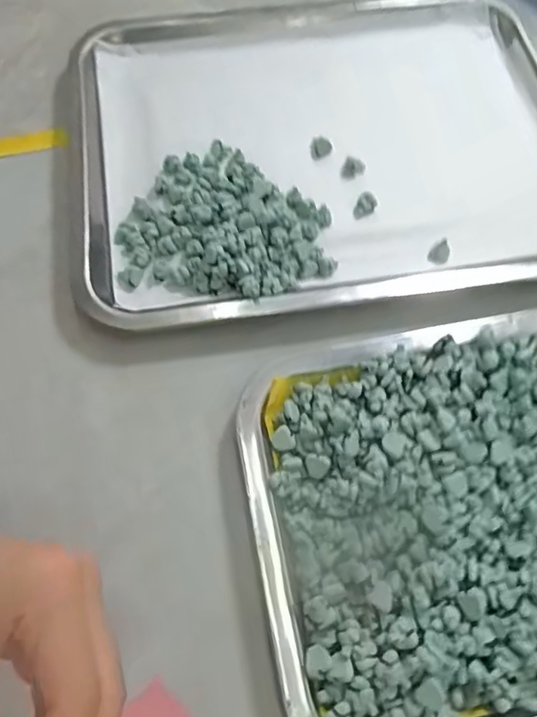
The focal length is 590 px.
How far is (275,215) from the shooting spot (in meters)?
0.36

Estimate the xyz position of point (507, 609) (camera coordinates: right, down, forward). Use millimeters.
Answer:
(106, 110, 285)

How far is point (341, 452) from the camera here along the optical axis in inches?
12.02

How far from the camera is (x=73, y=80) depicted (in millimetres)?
418

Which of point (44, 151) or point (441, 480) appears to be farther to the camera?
point (44, 151)

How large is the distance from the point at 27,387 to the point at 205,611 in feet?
0.50

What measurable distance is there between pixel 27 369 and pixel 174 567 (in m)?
0.14

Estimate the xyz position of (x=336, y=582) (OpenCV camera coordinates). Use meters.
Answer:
(0.031, 0.101, 0.289)

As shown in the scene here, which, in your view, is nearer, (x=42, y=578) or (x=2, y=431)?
(x=42, y=578)

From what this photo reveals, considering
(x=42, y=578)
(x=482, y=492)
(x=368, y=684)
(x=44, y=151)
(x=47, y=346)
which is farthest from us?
(x=44, y=151)

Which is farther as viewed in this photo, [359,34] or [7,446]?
[359,34]

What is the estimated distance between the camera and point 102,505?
0.32 m

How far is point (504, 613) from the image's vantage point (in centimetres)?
28.6

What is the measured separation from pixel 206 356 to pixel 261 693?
0.17 m

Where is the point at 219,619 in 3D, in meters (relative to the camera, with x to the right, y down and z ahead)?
(-0.025, 0.126, 0.308)

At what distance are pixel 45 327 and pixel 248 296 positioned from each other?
0.398ft

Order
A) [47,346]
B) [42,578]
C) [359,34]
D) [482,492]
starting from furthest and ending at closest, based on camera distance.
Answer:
[359,34]
[47,346]
[482,492]
[42,578]

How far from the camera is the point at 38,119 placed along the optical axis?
41.3 centimetres

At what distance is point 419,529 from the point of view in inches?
11.76

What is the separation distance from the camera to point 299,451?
31.6cm

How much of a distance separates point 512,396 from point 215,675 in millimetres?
203

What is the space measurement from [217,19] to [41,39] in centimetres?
14.0

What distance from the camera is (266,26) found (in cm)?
44.1
